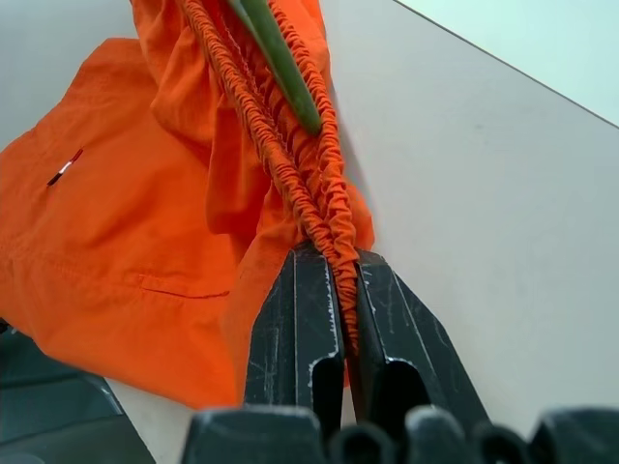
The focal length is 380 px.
Between the point at (200, 324) and the gathered waistband at (290, 175), what's the distance in m?
Answer:
0.133
Between the point at (105, 341) and the point at (38, 186), what's the distance in m?
Answer:
0.128
Between the point at (369, 411) and the point at (178, 387), what's the distance in m?
Answer:
0.151
Between the point at (84, 78) and the point at (129, 141), what's the distance in m?
Answer:
0.089
